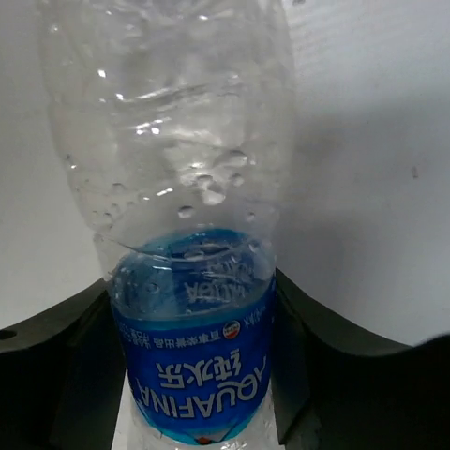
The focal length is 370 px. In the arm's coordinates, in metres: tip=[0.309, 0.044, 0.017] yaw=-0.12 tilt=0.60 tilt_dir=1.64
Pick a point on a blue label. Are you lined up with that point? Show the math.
Blue label: at (199, 379)
Spot straight below the gripper: (201, 271)
Offset right in the image: about 0.009 m
Offset up in the image: about -0.008 m
Image right, in the arm's axes = (cos(yaw), sin(yaw)) = (cos(-0.12), sin(-0.12)) = (0.993, -0.120)
Image up, in the arm's axes = (-sin(yaw), cos(yaw)) = (0.120, 0.993)
Move = offset right * image right + offset up * image up = 0.009 * (0.993, -0.120) + (-0.008) * (0.120, 0.993) = (0.008, -0.009) m
Target = tip + move = (0.309, 0.044) + (0.008, -0.009) = (0.317, 0.035) m
Length of the move = sqrt(0.008^2 + (-0.009)^2) = 0.012 m
Lined up (within 0.02 m)? 0.012 < 0.02, so yes
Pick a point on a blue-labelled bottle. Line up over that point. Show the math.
Blue-labelled bottle: at (172, 94)
Spot straight below the gripper: (201, 271)
Offset right in the image: about -0.009 m
Offset up in the image: about 0.067 m
Image right, in the arm's axes = (cos(yaw), sin(yaw)) = (cos(-0.12), sin(-0.12)) = (0.993, -0.120)
Image up, in the arm's axes = (-sin(yaw), cos(yaw)) = (0.120, 0.993)
Move = offset right * image right + offset up * image up = -0.009 * (0.993, -0.120) + 0.067 * (0.120, 0.993) = (-0.001, 0.068) m
Target = tip + move = (0.309, 0.044) + (-0.001, 0.068) = (0.308, 0.112) m
Length of the move = sqrt((-0.001)^2 + 0.068^2) = 0.068 m
Lined up to begin with (within 0.02 m)? 0.068 >= 0.02, so no
